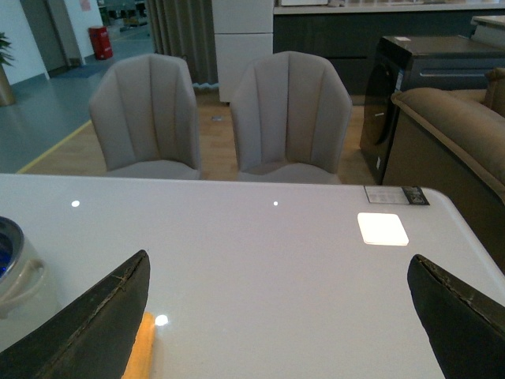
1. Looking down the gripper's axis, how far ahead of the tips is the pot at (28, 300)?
Approx. 18.5 centimetres
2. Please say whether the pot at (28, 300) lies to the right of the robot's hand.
No
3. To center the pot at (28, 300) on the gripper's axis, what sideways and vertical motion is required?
28.0 centimetres to the left, 23.2 centimetres down
